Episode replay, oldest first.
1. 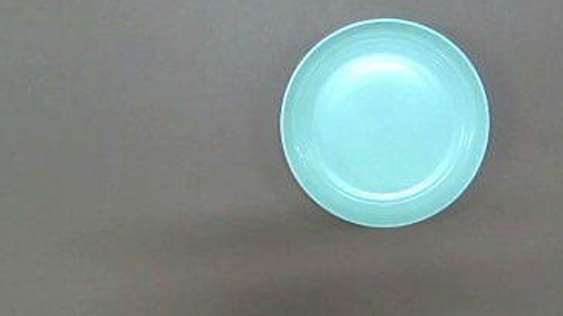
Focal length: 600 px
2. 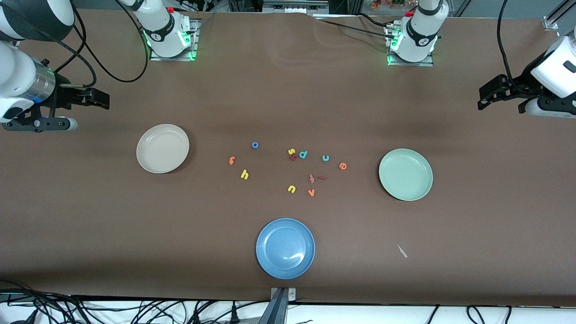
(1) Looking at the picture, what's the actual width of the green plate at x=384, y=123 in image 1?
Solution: 7.8 inches
